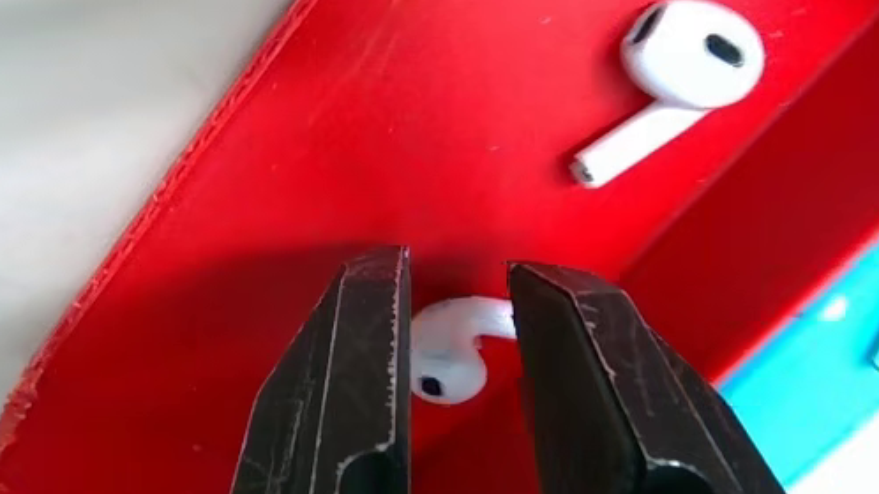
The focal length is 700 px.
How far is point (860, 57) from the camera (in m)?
0.106
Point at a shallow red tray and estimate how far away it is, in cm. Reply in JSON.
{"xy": [415, 104], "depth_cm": 10.0}
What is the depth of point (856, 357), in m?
0.135
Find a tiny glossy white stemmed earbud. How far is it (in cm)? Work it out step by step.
Location: (447, 367)
Endpoints: (463, 299), (463, 401)
Apparent span = 401 - 299 = 102 px
Physical span ~ 1.6 cm
Depth = focal length * physical span / apparent span = 700 * 1.6 / 102 = 11.0 cm
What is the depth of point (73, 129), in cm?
9.5
